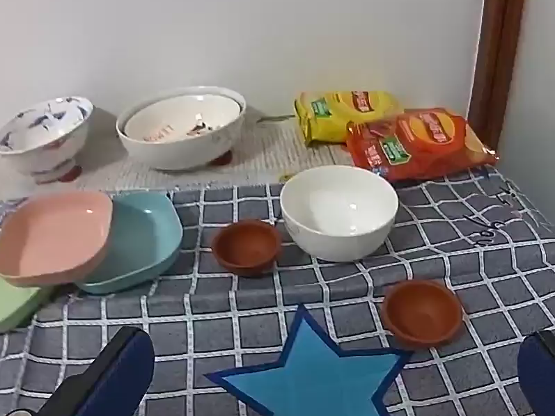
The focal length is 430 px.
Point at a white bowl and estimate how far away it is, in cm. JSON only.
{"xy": [337, 210], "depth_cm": 48.8}
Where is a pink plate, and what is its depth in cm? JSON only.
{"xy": [55, 238], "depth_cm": 41.1}
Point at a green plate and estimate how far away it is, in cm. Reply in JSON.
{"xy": [5, 305], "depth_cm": 36.0}
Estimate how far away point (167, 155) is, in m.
0.54
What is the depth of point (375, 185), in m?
0.48
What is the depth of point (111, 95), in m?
0.65
